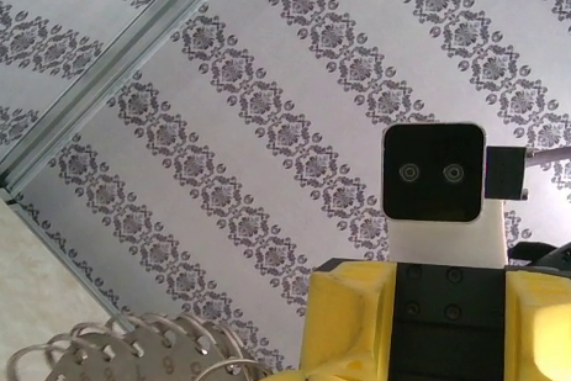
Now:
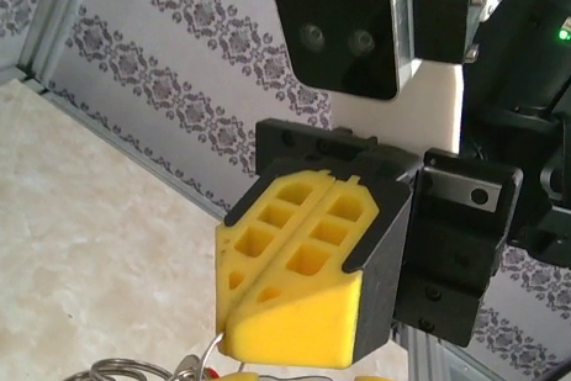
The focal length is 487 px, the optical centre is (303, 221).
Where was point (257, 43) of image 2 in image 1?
[237, 201]
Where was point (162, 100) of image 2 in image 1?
[129, 234]
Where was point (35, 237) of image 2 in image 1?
out of view
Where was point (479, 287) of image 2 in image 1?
moved
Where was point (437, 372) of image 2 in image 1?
out of view
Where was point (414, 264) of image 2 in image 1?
out of view
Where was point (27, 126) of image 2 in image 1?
out of view
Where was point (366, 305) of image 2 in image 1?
moved
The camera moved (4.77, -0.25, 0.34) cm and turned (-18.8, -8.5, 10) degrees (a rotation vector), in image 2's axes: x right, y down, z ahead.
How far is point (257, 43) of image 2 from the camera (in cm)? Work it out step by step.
In image 1: (237, 201)
Lens distortion: small
Corrected for the turn = (237, 201) rotated by (18.8, 8.5, -10) degrees = (291, 41)
Disparity in x = 291 - 257 = 34 px
Pixels from centre = 291 - 303 = -12 px
Depth = (focal length × move right - pixels from centre × move ahead) / disparity = (487 × 4.77 - (-12) × 0.34) / 34 = (2322.99 - (-4.08)) / 34 = 2327.07 / 34 = 68.4 cm
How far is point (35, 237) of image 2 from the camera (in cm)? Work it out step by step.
In image 1: out of view, so can't triangulate
Depth by eye ≈ 50.8 cm
